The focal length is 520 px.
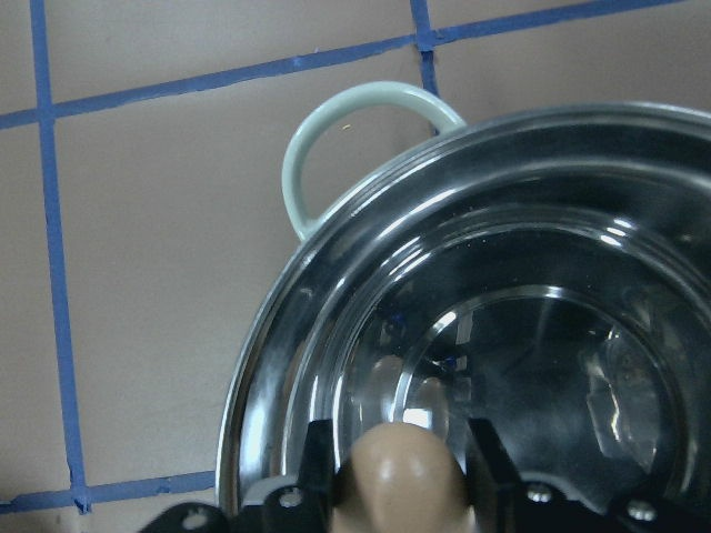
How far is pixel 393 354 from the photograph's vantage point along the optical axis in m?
0.23

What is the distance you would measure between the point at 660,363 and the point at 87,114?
13.86 inches

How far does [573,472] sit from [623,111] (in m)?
0.17

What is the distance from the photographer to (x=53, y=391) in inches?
12.30

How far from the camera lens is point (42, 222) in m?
0.32

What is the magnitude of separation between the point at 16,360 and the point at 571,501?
331 mm

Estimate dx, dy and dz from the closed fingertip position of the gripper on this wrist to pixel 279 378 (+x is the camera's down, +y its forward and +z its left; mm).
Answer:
(-20, 15, 39)

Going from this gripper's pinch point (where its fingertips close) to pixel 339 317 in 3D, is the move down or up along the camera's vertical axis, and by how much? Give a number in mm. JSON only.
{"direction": "up", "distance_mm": 39}

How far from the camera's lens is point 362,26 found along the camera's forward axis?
1.037 ft

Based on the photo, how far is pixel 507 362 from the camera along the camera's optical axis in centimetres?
24.7

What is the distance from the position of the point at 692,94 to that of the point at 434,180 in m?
0.21

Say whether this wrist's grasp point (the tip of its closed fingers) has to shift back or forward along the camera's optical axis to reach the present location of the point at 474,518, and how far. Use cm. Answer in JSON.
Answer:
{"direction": "back", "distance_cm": 5.4}

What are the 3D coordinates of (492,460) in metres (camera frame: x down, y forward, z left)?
(0.044, 0.118, -0.031)

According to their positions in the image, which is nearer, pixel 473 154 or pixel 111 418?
pixel 473 154

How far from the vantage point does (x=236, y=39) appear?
1.060 ft

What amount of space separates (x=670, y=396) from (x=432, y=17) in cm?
24.5

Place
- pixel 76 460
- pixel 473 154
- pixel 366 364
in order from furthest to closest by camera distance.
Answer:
1. pixel 76 460
2. pixel 366 364
3. pixel 473 154

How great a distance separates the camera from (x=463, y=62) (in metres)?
0.31

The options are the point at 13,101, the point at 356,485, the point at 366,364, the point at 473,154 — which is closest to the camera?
the point at 356,485

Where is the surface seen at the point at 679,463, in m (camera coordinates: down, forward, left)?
(0.087, 0.228, -0.143)

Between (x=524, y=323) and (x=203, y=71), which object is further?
(x=203, y=71)

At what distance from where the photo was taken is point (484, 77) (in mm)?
306

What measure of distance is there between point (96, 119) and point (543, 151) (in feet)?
0.92

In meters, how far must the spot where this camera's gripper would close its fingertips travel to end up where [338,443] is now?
0.05

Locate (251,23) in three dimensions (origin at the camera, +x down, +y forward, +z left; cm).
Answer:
(-15.4, 32.3, 6.7)

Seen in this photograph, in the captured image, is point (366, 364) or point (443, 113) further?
point (366, 364)

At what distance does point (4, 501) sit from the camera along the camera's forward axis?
1.013ft
